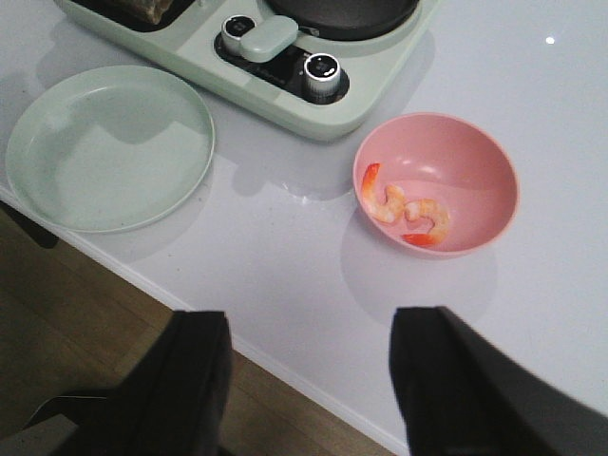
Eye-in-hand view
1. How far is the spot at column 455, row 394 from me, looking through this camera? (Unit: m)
roughly 0.086 m
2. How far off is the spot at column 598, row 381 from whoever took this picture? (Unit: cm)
roughly 37.2 cm
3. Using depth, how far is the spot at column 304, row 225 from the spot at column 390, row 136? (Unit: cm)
roughly 11.0 cm
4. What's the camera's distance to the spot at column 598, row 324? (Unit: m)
roughly 0.391 m
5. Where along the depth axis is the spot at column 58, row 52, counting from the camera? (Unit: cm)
roughly 50.4 cm
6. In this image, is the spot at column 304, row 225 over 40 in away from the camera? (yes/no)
no
